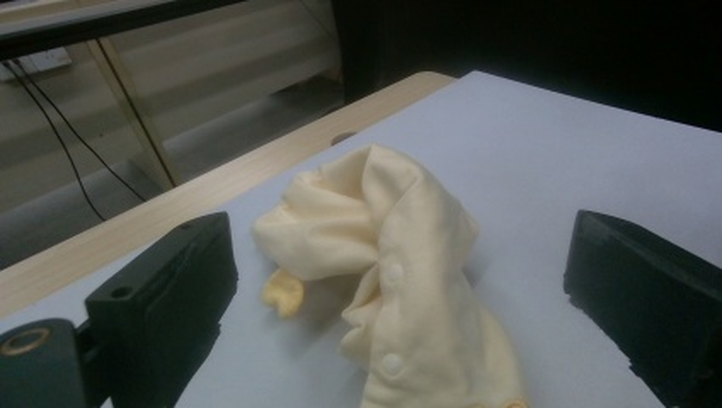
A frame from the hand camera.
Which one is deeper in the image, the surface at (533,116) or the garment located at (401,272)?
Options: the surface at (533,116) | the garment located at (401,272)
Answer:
the surface at (533,116)
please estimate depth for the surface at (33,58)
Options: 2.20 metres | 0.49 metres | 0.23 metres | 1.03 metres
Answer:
1.03 metres
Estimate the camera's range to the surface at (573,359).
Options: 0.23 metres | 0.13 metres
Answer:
0.23 metres
